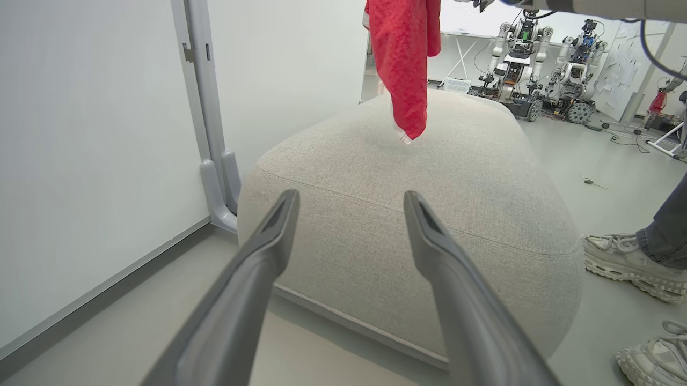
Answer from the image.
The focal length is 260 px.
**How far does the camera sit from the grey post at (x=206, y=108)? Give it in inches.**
24.4 inches.

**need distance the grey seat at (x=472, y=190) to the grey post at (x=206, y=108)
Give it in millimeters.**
597 millimeters.

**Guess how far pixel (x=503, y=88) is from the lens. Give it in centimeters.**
237.5 centimeters.

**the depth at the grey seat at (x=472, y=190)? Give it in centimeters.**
37.9 centimeters.

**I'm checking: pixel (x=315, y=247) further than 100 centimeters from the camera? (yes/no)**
No.

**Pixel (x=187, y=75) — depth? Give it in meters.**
0.553 meters.

